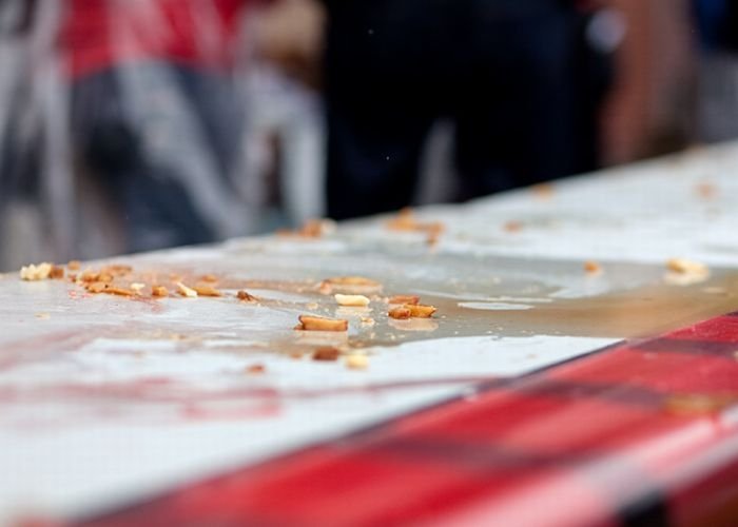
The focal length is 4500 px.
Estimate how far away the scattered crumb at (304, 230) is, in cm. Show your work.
Opposite edges: (278, 231), (333, 231)
Actual span: about 2.4 cm
Apparent span = 333 - 278 = 55 px
Distance = focal length * actual span / apparent span = 4500 * 2.4 / 55 = 196.4 cm
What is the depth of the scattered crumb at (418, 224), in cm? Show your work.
Opposite edges: (386, 221), (444, 229)
Actual span: about 2.6 cm
Apparent span = sqrt((444 - 386)^2 + (229 - 221)^2) = 59 px
Distance = focal length * actual span / apparent span = 4500 * 2.6 / 59 = 198.3 cm
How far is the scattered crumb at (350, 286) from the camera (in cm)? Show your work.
Opposite edges: (318, 285), (381, 286)
Actual span: about 2.4 cm
Apparent span = sqrt((381 - 318)^2 + (286 - 285)^2) = 63 px
Distance = focal length * actual span / apparent span = 4500 * 2.4 / 63 = 171.4 cm
